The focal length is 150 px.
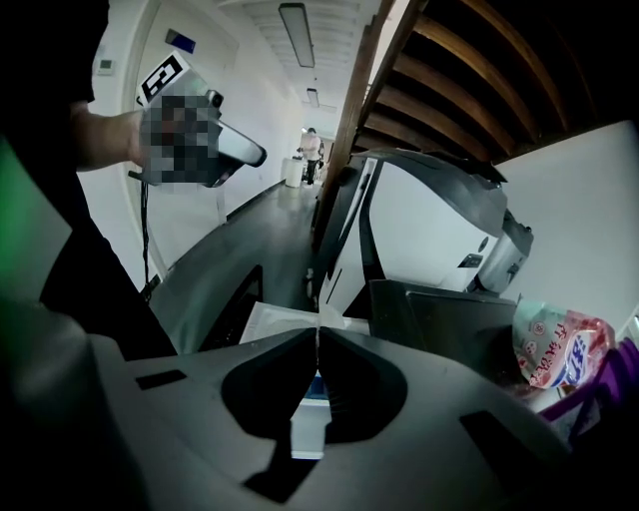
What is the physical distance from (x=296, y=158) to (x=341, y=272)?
13.649 feet

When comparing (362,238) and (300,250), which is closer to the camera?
(362,238)

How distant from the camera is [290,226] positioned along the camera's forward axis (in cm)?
207.6

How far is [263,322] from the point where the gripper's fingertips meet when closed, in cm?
9.3

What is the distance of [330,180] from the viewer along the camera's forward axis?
1295mm

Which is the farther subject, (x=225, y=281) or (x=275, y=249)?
(x=275, y=249)

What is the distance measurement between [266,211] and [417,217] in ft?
7.74

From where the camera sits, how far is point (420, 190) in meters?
0.31

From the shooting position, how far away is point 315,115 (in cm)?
332.6

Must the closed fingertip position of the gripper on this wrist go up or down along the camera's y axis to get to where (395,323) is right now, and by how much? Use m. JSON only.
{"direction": "down", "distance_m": 0.025}

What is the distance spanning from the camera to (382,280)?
0.20m

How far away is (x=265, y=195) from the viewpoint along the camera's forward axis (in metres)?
2.97

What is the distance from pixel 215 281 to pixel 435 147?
2.26m

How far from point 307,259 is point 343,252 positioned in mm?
963

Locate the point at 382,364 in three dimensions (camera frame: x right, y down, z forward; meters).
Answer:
(0.029, 0.049, 0.055)

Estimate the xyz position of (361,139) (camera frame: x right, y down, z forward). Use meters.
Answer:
(0.426, -1.108, 1.205)

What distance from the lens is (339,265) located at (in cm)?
63.6

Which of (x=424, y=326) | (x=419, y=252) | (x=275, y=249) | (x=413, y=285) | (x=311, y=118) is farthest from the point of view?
(x=311, y=118)

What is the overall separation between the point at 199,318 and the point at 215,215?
50.07 inches

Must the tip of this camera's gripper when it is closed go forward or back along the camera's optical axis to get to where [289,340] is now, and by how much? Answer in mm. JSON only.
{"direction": "back", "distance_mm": 22}

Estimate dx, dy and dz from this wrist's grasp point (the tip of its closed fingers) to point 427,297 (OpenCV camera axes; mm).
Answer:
(172, 12, 84)

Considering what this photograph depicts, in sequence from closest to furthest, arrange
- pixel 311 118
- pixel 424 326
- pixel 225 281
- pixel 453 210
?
pixel 424 326 < pixel 453 210 < pixel 225 281 < pixel 311 118

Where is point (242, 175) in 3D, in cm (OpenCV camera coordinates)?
(-113.5, -119.7, 197.6)

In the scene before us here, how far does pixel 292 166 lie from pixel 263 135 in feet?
5.24

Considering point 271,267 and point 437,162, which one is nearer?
point 437,162

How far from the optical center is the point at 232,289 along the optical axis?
1063 mm

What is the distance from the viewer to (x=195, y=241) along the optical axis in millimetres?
1336
